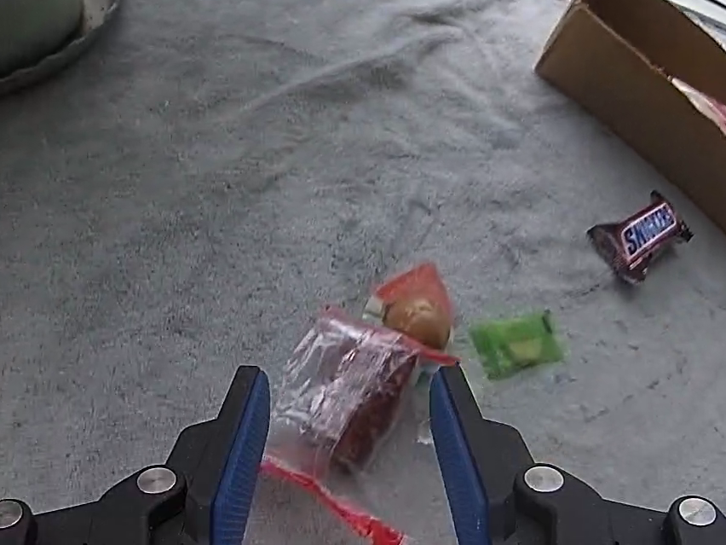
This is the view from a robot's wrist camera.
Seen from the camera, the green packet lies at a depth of 8.6 in.
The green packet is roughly 0.9 in across.
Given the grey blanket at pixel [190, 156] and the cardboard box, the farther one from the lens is the cardboard box.
